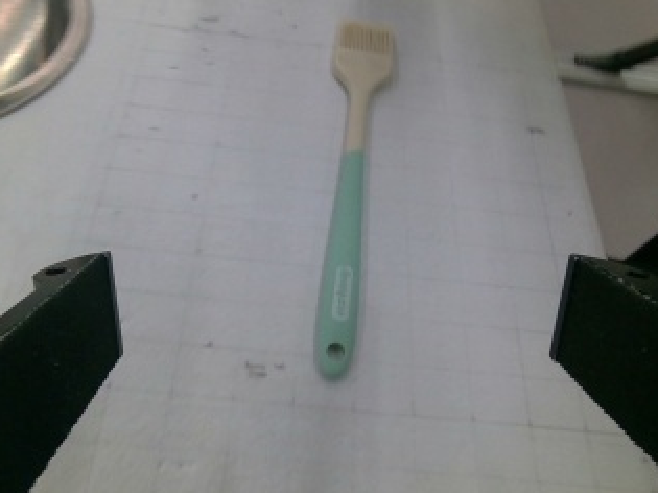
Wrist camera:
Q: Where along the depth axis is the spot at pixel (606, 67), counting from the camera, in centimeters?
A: 120.2 centimeters
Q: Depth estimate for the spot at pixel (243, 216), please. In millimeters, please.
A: 207 millimeters
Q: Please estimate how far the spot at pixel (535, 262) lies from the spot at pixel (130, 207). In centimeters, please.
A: 19.1 centimeters
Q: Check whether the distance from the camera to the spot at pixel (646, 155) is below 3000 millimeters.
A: Yes
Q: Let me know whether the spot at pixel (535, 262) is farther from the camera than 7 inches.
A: Yes
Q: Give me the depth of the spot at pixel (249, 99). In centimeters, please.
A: 23.7 centimeters
